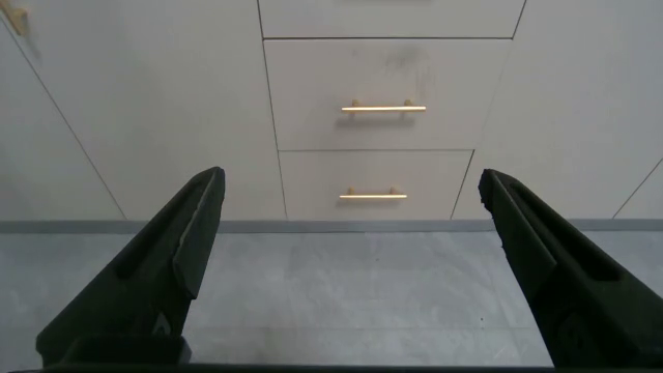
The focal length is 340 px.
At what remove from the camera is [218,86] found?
23.63 inches

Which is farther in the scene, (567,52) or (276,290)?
(276,290)

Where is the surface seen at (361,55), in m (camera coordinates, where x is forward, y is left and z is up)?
(0.562, -0.054, 0.215)

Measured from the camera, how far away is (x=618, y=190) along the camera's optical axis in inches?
31.70

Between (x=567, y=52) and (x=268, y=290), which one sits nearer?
(x=567, y=52)

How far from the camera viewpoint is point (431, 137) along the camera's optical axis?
0.684m

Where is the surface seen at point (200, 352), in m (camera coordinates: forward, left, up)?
(0.690, 0.264, -0.348)

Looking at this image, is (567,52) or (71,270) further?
(71,270)

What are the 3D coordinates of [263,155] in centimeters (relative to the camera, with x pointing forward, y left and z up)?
(71.5, 13.8, 6.0)

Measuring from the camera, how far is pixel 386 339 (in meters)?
0.700

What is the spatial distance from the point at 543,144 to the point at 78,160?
3.272 feet

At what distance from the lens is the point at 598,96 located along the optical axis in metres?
0.620

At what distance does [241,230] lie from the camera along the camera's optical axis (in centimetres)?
90.6

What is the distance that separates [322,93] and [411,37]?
0.579 ft

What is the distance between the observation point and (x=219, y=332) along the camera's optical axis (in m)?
0.720

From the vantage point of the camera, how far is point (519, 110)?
2.103 feet

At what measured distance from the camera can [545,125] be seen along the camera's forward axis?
2.188 feet

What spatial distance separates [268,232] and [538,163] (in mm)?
668

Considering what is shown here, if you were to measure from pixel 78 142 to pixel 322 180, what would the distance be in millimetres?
517

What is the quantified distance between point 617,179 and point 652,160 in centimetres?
7.2

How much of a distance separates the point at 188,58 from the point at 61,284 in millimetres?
660
